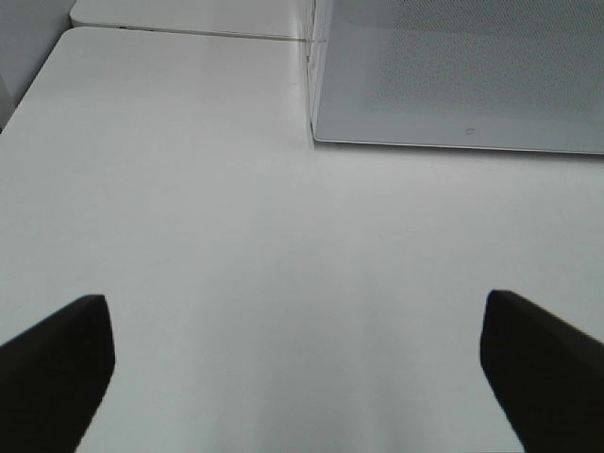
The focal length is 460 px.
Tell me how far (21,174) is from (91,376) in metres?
0.44

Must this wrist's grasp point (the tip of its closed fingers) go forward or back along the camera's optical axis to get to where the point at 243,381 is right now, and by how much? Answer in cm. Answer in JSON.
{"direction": "forward", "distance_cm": 23.2}

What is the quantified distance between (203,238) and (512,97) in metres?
0.34

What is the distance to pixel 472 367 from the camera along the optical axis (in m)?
0.37

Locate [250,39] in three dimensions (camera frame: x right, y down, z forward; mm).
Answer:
(-72, -243, 681)

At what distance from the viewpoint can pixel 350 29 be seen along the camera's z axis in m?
0.42

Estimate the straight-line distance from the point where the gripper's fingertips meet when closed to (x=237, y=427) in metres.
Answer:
0.25

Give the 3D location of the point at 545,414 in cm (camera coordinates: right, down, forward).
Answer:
(5.0, 4.2, 9.6)

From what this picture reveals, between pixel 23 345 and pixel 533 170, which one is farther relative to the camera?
pixel 533 170

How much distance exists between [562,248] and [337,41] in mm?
296

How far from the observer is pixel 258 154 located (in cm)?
52.2

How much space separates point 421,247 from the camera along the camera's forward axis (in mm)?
449

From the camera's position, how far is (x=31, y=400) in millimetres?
86

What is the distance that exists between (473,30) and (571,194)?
0.719ft

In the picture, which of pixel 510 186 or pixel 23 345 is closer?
pixel 23 345

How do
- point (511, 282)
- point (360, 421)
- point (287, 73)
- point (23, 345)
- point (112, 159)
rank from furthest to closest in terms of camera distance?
point (287, 73), point (112, 159), point (511, 282), point (360, 421), point (23, 345)

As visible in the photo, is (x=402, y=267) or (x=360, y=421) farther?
(x=402, y=267)

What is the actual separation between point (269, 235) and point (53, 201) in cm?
21.3

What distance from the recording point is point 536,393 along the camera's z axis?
0.10m

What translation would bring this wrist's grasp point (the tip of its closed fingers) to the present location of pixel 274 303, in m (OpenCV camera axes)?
(-0.022, 0.052, 0.278)

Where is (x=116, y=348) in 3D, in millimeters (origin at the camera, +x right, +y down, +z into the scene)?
(-142, 110, 363)

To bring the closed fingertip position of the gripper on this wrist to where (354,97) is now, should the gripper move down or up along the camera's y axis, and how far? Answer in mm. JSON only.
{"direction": "up", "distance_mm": 142}

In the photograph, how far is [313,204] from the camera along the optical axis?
0.48 m

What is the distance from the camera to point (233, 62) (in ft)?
2.10

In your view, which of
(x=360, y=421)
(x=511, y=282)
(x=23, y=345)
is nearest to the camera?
(x=23, y=345)

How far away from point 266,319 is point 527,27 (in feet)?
1.13

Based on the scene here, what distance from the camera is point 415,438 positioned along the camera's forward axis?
1.101 ft
